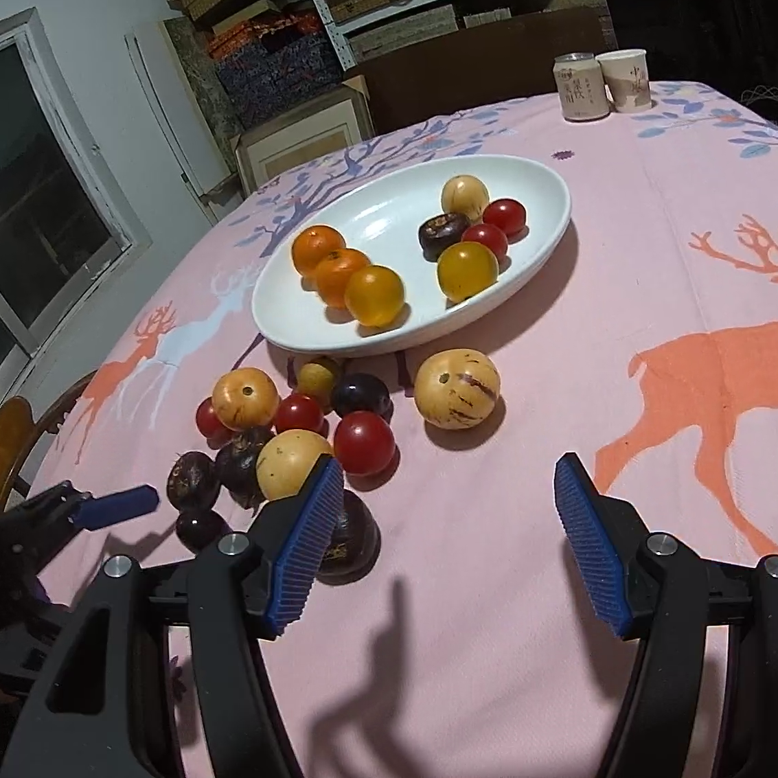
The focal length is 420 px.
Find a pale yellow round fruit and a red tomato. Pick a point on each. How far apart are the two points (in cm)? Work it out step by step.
Pale yellow round fruit: pixel (456, 386), depth: about 18.6 cm
Red tomato: pixel (362, 439), depth: about 19.1 cm
Gap across the image: about 5.0 cm
Depth gap = 19.1 - 18.6 = 0.5 cm
Total distance = sqrt(gap across the image^2 + depth gap^2) = sqrt(5.0^2 + 0.5^2) = 5.0 cm
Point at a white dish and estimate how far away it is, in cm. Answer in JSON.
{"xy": [380, 215], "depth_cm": 39.6}
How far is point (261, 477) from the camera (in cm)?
18.5
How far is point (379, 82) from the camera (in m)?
1.254
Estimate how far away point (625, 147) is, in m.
0.388
